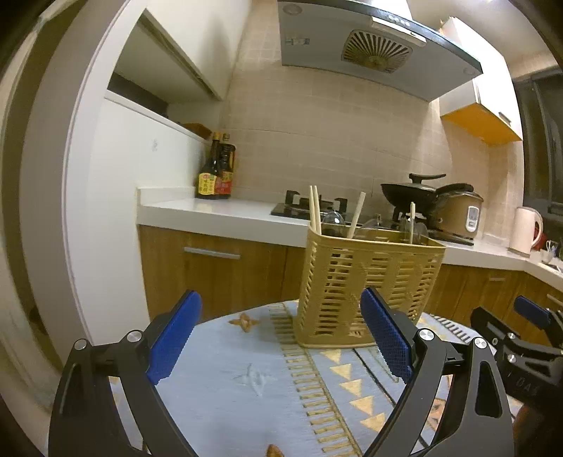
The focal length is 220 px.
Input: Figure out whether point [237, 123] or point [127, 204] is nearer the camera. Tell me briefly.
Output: Should be point [127, 204].
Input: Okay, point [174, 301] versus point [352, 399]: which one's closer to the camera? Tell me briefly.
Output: Point [352, 399] is in front.
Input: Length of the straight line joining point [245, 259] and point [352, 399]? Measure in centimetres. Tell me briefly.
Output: The distance is about 38.1cm.
